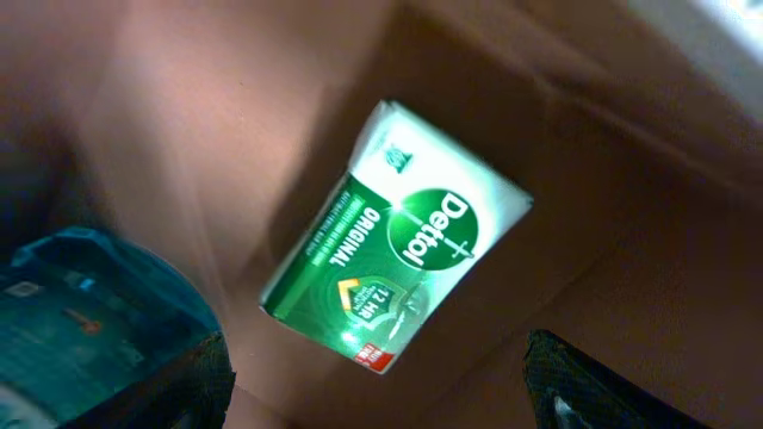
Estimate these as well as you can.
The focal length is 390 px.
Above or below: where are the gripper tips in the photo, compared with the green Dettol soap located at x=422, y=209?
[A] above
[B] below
B
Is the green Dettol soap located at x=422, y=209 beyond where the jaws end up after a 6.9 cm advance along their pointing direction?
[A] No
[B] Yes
A
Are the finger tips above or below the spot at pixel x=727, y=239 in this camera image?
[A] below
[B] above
A
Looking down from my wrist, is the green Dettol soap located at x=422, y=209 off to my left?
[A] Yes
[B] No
B
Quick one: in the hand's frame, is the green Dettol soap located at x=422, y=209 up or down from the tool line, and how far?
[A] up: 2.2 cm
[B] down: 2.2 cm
A
